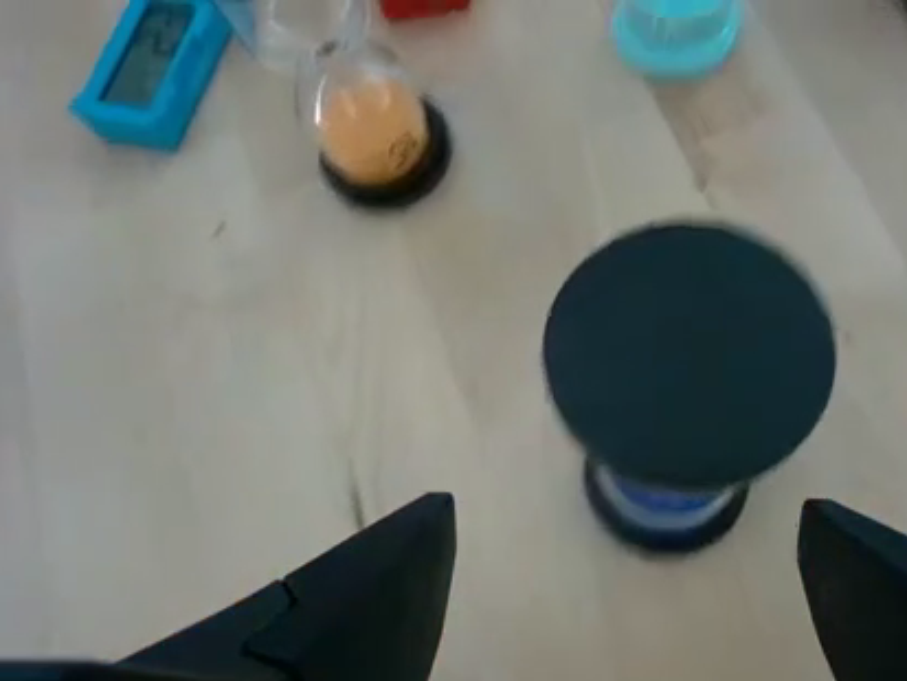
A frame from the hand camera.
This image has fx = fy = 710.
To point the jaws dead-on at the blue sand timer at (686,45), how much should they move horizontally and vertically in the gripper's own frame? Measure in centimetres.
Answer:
3.2 centimetres right, 8.7 centimetres up.
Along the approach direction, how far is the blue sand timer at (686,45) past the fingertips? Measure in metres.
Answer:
0.167 metres.
